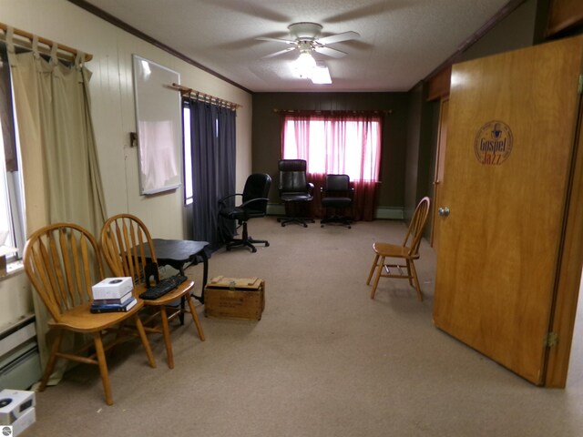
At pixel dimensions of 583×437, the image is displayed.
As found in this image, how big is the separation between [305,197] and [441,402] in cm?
461

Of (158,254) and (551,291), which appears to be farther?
(158,254)

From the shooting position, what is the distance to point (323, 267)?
4328 millimetres

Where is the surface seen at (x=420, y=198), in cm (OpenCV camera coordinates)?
(188, -29, 568)

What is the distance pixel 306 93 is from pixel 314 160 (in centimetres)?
121

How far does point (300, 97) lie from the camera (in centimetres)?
704

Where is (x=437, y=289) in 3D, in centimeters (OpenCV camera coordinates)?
(107, 51, 284)

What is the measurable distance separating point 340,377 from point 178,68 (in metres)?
3.40

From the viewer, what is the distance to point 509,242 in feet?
7.50

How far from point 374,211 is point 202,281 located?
13.7ft

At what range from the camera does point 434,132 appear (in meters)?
5.34

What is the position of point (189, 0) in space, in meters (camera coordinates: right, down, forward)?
(-0.67, -1.45, 2.59)

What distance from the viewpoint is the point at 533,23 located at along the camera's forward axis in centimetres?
240

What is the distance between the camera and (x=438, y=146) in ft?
16.5

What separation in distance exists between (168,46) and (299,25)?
1462 millimetres

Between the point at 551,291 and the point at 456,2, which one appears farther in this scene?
the point at 456,2

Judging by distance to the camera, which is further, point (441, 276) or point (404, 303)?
point (404, 303)

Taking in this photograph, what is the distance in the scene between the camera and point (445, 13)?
279 centimetres

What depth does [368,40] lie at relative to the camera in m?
3.47

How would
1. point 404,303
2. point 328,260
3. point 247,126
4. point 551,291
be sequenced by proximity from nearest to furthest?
point 551,291 < point 404,303 < point 328,260 < point 247,126

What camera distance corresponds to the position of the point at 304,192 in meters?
6.73

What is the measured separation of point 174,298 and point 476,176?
2031mm

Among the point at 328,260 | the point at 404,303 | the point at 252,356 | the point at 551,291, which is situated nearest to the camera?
the point at 551,291
